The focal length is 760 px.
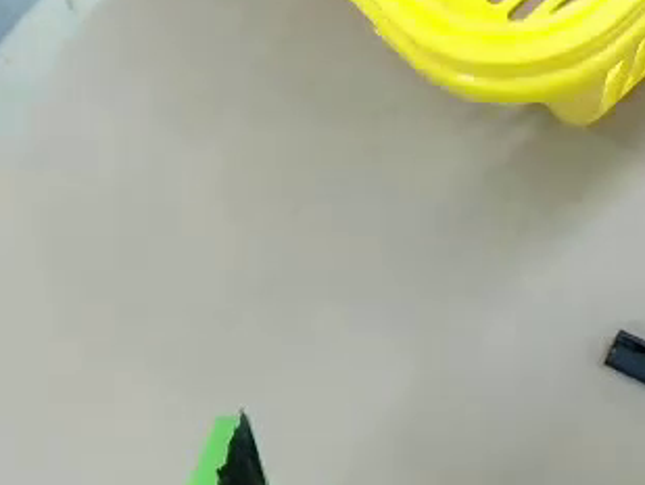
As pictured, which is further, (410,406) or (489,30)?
(410,406)

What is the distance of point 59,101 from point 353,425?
24.8 cm

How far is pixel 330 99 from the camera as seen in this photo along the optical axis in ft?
1.153

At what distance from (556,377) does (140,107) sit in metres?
0.250

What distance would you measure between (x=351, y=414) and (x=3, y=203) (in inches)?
9.70

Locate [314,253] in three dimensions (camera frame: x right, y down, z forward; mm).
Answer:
(-4, 5, 347)

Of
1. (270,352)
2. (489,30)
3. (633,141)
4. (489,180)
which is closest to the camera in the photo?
(489,30)

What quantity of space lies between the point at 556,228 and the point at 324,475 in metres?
0.151

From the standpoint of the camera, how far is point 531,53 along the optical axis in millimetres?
127

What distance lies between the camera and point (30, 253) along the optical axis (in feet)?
1.367

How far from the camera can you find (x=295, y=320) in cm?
34.8

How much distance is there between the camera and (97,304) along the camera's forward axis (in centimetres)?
39.3

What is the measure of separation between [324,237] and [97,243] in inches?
5.24

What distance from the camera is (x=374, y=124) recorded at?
1.120 feet

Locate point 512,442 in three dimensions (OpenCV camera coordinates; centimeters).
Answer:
(7.8, 8.5, 30.4)

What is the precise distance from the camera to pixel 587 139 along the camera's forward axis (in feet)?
0.996

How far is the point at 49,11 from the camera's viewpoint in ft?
5.442

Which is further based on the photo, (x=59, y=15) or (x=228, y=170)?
(x=59, y=15)

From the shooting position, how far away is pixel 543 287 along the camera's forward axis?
1.002 feet

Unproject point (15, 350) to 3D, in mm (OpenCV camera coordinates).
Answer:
(-179, 64, 415)

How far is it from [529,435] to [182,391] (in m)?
0.168

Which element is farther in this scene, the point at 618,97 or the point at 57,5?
the point at 57,5

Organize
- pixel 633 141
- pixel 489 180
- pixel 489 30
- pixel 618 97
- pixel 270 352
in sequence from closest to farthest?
pixel 489 30
pixel 618 97
pixel 633 141
pixel 489 180
pixel 270 352
